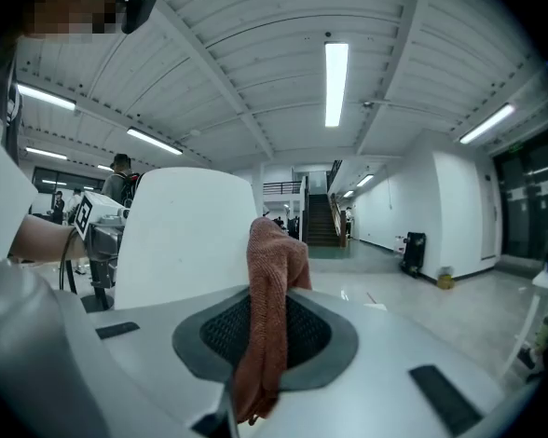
Query: What depth does the camera see the surface at <202, 121> at in cm? No need to be exact. Return JSON.
Result: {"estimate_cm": 212}
Query: Give the depth of the surface at <325, 220> relative to the camera. Use cm. No need to be exact. Return JSON.
Result: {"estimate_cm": 537}
Query: From where the camera sits, does the surface at <310, 167> lie nearer than the surface at <304, 89>? Return JSON.
Result: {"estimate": false}
Query: Please report the distance between the lens and the surface at <287, 104>. Use cm. No need to be exact. Return JSON.
Result: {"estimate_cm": 181}
Query: From the camera's point of view, is the surface at <371, 285> or the surface at <358, 211> farther away? Return JSON.
Result: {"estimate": "surface at <358, 211>"}
Query: Distance of the surface at <304, 89> relative to the surface at <310, 167> in cm? No need to be exact. Return JSON.
Result: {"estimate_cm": 508}
